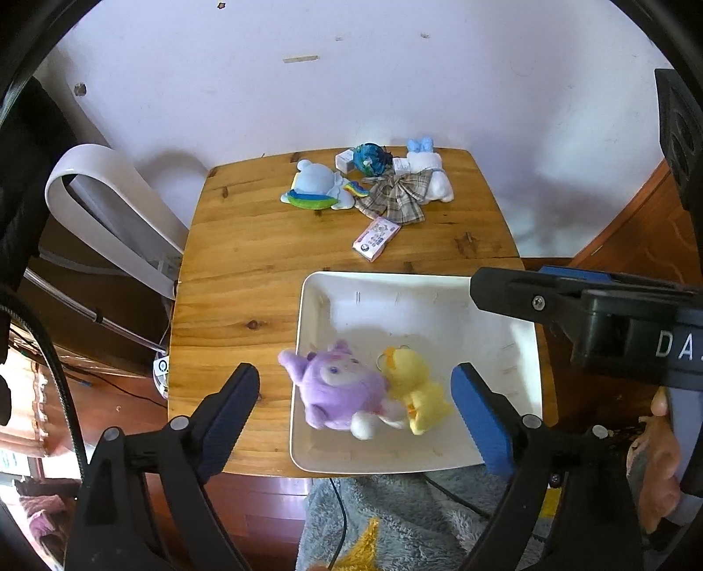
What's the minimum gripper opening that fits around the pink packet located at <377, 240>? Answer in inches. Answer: Just about 1.8 in.
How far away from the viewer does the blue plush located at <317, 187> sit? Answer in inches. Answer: The camera is 16.9 in from the blue plush located at <317, 187>.
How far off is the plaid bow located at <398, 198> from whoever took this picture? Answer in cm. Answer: The plaid bow located at <398, 198> sits about 46.3 cm away.
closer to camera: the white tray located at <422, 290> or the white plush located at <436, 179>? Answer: The white tray is closer to the camera.
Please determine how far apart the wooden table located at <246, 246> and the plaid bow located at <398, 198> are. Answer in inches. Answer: Straight line: 11.2 in.
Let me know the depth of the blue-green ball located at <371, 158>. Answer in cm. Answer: Somewhere near 47.2 cm.
